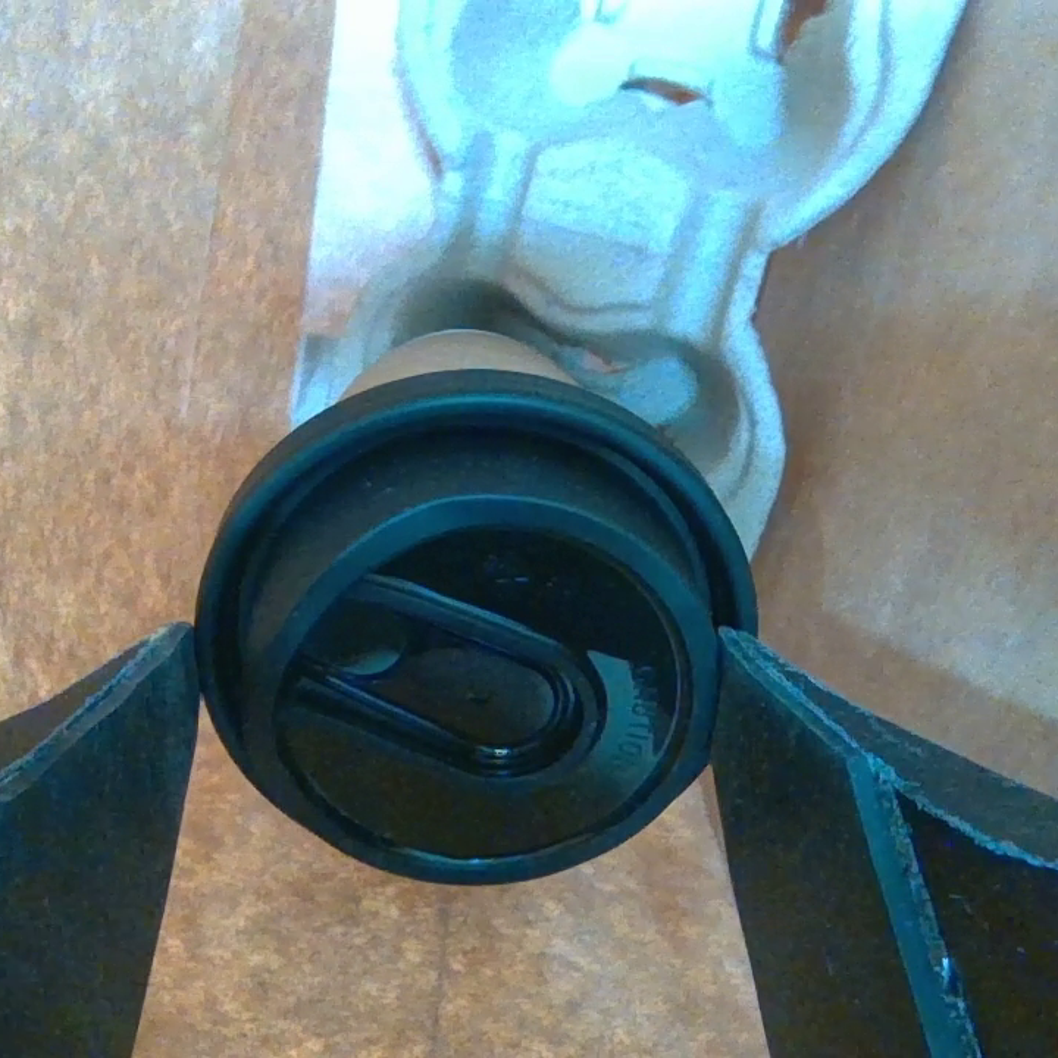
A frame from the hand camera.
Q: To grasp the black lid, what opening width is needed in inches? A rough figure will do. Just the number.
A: 3
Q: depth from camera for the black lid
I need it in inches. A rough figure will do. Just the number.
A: 5
